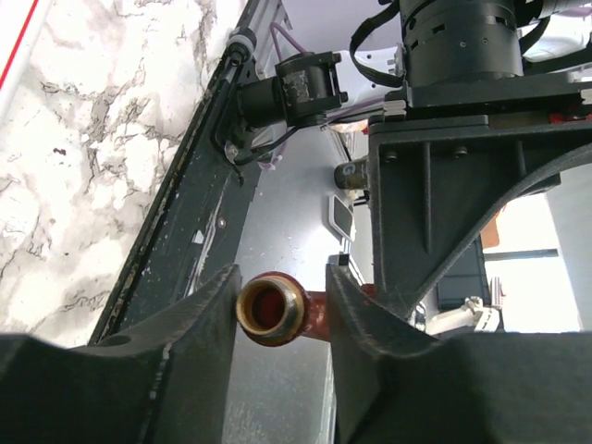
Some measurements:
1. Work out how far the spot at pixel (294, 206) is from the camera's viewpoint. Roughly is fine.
Close to 66 cm.
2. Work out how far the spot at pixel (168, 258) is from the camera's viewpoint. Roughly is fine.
Close to 36 cm.
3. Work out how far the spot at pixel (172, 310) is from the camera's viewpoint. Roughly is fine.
Close to 10 cm.
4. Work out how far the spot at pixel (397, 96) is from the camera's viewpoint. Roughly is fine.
Close to 15 cm.
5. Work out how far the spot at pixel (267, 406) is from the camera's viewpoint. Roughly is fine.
Close to 50 cm.
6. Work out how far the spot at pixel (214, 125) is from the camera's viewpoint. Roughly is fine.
Close to 45 cm.
